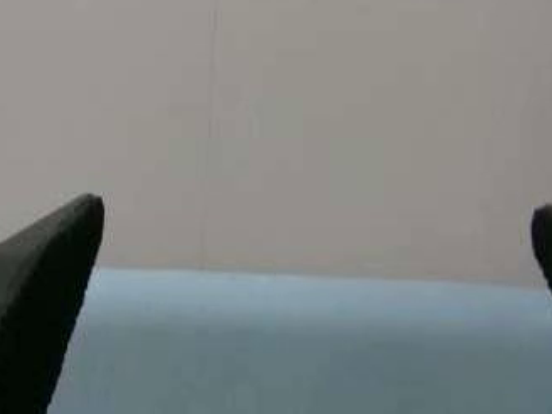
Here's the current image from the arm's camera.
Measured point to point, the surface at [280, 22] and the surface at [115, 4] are 237 mm apart.
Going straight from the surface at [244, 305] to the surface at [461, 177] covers 415 mm.
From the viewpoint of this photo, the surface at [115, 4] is 761 mm away.
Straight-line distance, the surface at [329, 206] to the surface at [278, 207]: 80 mm.
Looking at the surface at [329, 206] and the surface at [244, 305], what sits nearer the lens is the surface at [244, 305].
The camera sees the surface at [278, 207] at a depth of 827 mm.
